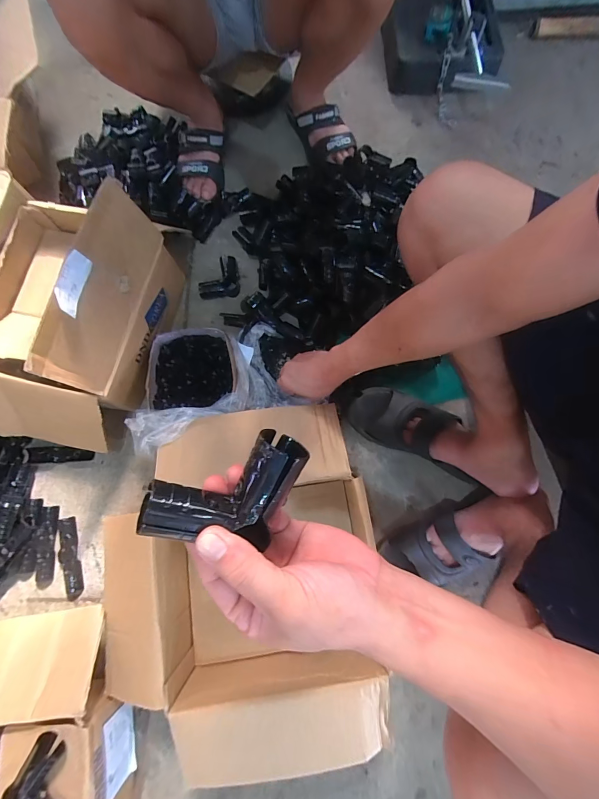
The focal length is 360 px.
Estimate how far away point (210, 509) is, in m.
0.21
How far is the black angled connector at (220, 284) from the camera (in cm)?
76.5
